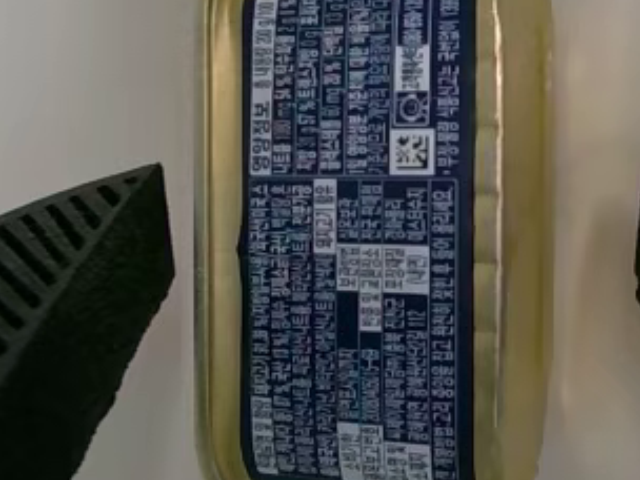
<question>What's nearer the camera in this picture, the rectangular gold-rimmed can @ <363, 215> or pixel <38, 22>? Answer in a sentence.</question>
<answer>The rectangular gold-rimmed can @ <363, 215> is nearer.</answer>
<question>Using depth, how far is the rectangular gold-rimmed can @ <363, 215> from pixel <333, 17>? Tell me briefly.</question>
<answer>Roughly 34 millimeters in a straight line.</answer>
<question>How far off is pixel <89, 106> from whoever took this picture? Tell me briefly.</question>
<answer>Somewhere near 230 millimeters.</answer>
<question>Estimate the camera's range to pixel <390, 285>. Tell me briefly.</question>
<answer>138 millimeters or so.</answer>
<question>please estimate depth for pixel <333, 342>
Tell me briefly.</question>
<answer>About 144 millimeters from the camera.</answer>
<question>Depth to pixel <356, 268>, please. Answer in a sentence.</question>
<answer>Pixel <356, 268> sits about 141 millimeters away.</answer>
